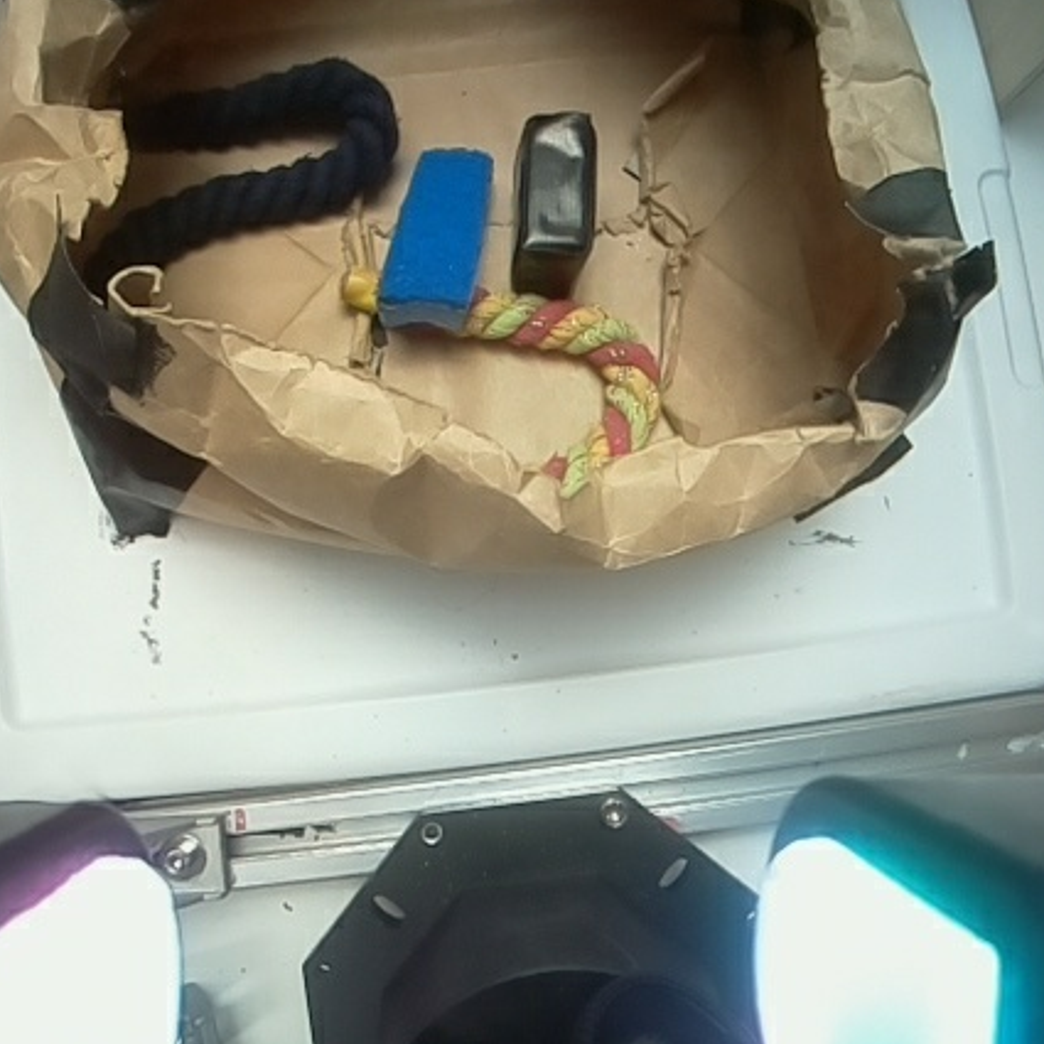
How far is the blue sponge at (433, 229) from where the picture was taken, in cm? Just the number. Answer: 25.7
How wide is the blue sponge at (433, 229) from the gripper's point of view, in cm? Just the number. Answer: 2.8
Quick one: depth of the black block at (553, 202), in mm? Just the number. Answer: 251
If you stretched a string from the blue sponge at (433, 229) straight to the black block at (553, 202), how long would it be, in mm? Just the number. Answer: 39
